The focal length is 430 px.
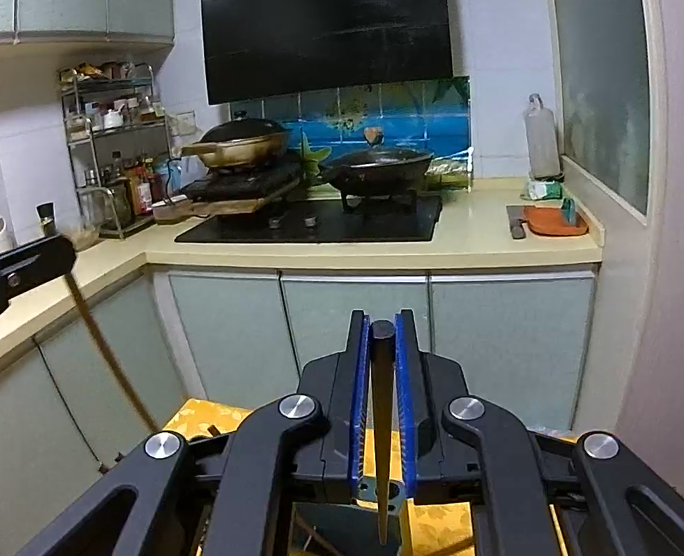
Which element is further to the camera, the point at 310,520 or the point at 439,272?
the point at 439,272

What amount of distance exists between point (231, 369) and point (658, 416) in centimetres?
110.8

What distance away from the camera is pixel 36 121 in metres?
1.075

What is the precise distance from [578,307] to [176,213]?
125.8 centimetres

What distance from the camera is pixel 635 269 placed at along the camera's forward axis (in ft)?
1.998

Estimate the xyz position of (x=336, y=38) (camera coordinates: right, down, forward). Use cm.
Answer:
(-2.9, -72.2, 116.7)

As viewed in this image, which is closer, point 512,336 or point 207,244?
point 512,336

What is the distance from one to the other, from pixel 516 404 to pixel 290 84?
3.799ft

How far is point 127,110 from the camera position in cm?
133.7

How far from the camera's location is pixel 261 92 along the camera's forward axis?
1.304 meters

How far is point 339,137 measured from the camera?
142.6cm

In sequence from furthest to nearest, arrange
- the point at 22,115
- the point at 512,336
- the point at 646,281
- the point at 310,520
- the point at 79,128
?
the point at 79,128
the point at 22,115
the point at 512,336
the point at 646,281
the point at 310,520

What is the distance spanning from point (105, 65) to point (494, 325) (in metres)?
1.486

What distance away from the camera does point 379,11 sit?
3.597ft

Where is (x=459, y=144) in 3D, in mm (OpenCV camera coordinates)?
(382, -431, 1321)

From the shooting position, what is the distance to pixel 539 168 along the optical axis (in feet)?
3.784

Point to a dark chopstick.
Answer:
[383, 433]

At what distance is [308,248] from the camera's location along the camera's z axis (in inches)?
40.74
